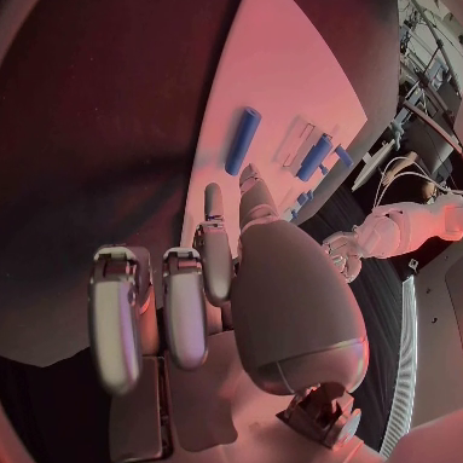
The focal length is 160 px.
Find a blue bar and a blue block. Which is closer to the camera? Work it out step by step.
Blue bar: pixel (243, 142), depth ≈ 12.2 cm
Blue block: pixel (314, 158), depth ≈ 20.1 cm
Comparison: 12.2 < 20.1
Closer: blue bar
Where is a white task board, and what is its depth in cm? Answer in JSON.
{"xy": [281, 65], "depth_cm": 10.1}
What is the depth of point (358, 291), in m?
1.39
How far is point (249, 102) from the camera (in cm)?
11.3
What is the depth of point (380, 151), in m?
1.21
